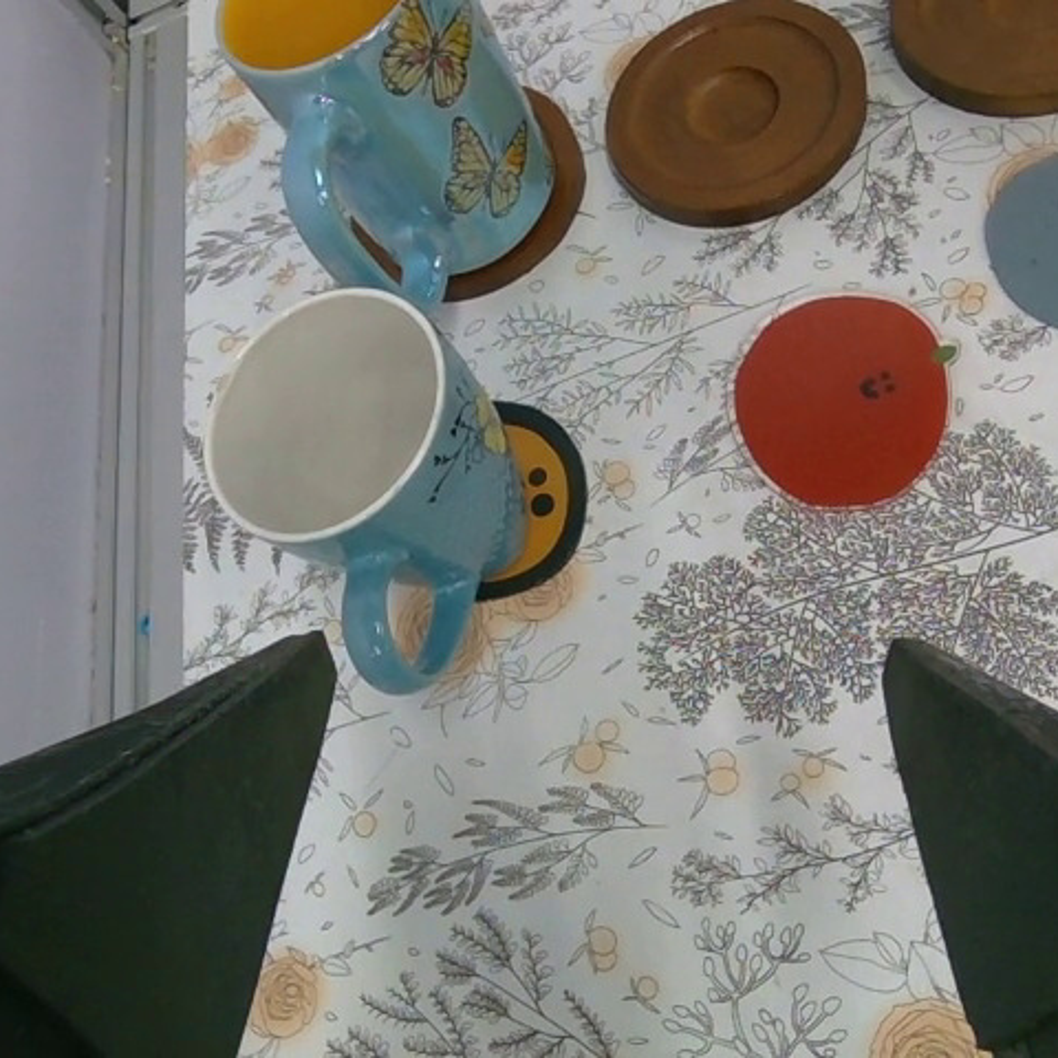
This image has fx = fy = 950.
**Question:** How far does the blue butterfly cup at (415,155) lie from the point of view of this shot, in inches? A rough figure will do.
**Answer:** 13 inches

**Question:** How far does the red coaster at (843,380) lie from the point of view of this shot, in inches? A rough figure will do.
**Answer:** 14 inches

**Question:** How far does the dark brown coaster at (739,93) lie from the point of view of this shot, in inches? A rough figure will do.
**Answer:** 16 inches

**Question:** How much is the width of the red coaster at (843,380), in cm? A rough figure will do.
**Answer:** 8 centimetres

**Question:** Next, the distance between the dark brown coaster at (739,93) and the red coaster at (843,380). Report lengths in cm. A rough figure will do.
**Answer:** 14 centimetres

